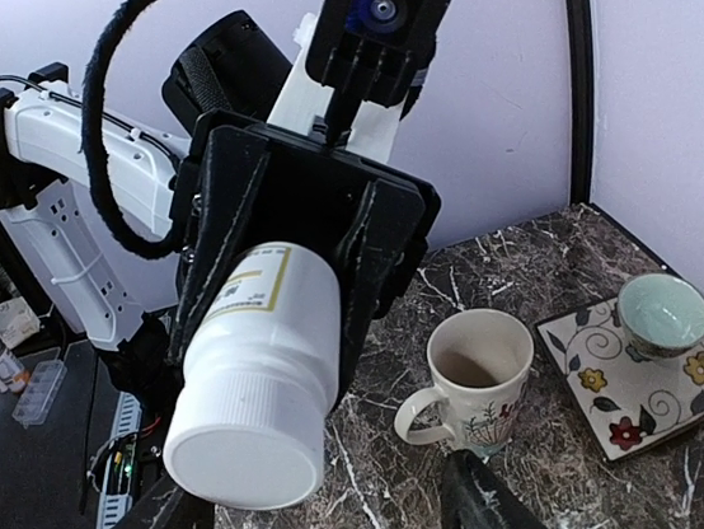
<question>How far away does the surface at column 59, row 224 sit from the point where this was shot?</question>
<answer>About 35.3 centimetres.</answer>
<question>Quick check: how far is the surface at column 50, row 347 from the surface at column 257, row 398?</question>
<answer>Approximately 83.8 centimetres.</answer>
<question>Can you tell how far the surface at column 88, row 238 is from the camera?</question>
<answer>Roughly 39.1 centimetres.</answer>
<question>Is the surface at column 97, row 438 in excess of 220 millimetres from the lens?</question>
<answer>yes</answer>
